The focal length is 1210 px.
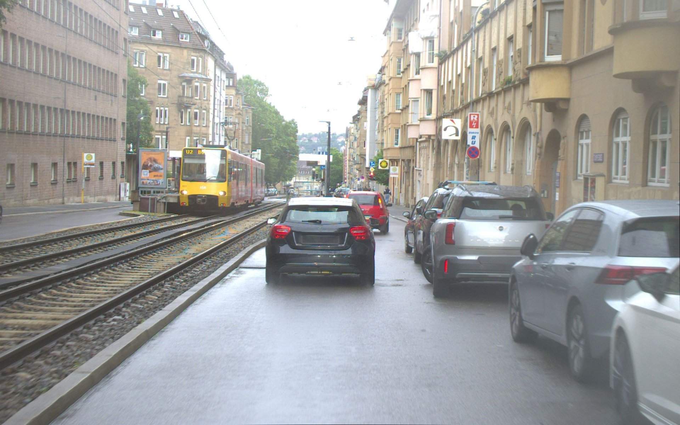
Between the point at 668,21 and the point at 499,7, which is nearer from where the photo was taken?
the point at 668,21

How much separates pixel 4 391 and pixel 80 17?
231 ft

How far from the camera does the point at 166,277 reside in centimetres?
2125

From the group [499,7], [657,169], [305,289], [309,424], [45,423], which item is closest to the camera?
[45,423]

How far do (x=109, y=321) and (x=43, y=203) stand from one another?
55496mm

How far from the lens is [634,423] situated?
7655 millimetres

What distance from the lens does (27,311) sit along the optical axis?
14987mm

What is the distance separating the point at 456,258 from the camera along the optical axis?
1696cm

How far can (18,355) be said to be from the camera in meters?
11.4

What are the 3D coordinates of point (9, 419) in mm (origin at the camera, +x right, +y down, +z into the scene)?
(-2083, 1333, 7696)

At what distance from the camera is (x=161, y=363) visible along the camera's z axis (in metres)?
10.8

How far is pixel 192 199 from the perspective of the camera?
62.4 m

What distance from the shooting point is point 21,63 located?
62.0 metres

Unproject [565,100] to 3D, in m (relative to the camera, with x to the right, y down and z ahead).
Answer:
(6.43, -3.01, 34.29)

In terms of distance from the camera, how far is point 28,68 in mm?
63767

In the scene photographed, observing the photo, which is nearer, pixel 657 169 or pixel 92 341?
pixel 92 341

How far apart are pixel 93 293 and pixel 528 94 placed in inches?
1047

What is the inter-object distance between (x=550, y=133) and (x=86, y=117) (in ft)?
156

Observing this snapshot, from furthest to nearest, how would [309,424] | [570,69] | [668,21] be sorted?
[570,69] > [668,21] > [309,424]

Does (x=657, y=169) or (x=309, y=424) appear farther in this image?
(x=657, y=169)

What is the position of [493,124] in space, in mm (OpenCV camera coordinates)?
(6621, -3553, 51635)

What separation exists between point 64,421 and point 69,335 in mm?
4276

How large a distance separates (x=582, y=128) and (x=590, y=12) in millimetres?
3058
